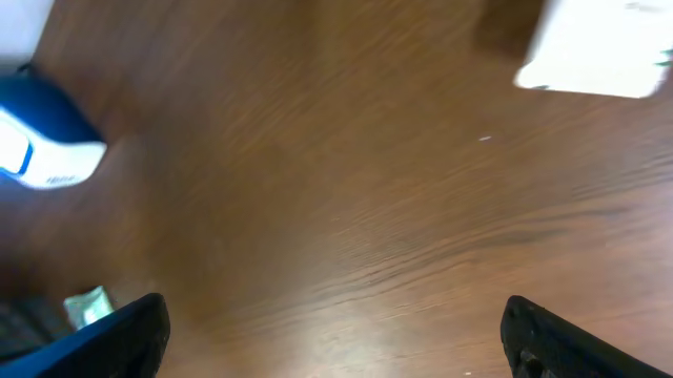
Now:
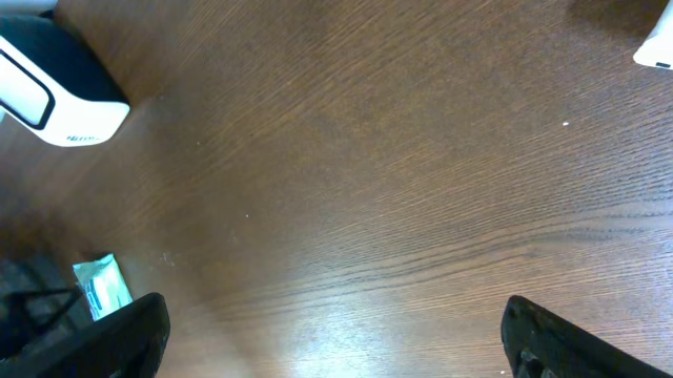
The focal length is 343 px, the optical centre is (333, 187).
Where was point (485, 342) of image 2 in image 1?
[449, 346]
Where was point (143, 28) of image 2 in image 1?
[112, 75]
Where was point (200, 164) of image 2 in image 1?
[174, 195]
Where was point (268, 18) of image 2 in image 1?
[221, 60]
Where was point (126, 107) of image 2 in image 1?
[103, 145]
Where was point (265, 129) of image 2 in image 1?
[228, 160]
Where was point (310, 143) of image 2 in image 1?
[269, 170]
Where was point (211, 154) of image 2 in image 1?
[183, 186]
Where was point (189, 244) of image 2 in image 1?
[172, 271]
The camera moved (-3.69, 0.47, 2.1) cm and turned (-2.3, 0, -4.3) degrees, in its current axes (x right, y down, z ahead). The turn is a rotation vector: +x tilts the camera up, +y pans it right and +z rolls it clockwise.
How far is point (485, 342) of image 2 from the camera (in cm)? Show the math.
Match in image 1: (449, 346)
Lens distortion: small
Without the rotation = (449, 346) rotated by (2.3, 0, 4.3) degrees = (435, 338)
Disparity in x = 435 - 485 = -50 px
Pixels from centre = 435 - 333 = 102 px
Depth = (focal length * move right - pixels from centre * move ahead) / disparity = (343 * (-3.69) - 102 * 2.1) / (-50) = (-1265.67 - 214.2) / (-50) = -1479.87 / (-50) = 29.6 cm
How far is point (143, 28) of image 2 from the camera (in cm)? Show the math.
Match in image 1: (112, 75)
Lens distortion: small
Without the rotation = (112, 75) rotated by (2.3, 0, 4.3) degrees = (118, 43)
Disparity in x = 118 - 143 = -25 px
Pixels from centre = 118 - 333 = -215 px
Depth = (focal length * move right - pixels from centre * move ahead) / disparity = (343 * (-3.69) - (-215) * 2.1) / (-25) = (-1265.67 - (-451.5)) / (-25) = -814.17 / (-25) = 32.6 cm
